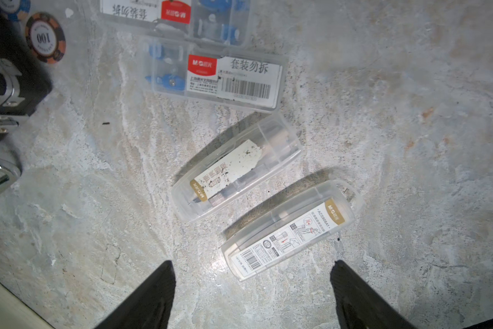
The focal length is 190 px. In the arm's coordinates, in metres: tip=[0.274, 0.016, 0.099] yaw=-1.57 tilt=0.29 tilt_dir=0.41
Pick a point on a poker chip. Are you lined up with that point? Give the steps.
Poker chip: pixel (45, 37)
Spot straight below the gripper: (261, 198)
Gap right in the image: about -0.207 m
Gap up in the image: about 0.143 m
Image right, in the arm's axes = (cos(yaw), sin(yaw)) = (cos(-1.57), sin(-1.57)) = (0.001, -1.000)
Image up, in the arm's axes = (-sin(yaw), cos(yaw)) = (1.000, 0.001)
Move = gap right * image right + gap up * image up = -0.207 * (0.001, -1.000) + 0.143 * (1.000, 0.001) = (0.143, 0.207) m
Target = tip + move = (0.274, 0.016) + (0.143, 0.207) = (0.417, 0.223) m
Length of the move = sqrt(0.143^2 + 0.207^2) = 0.252 m
Lined up (within 0.02 m)? 0.252 >= 0.02, so no
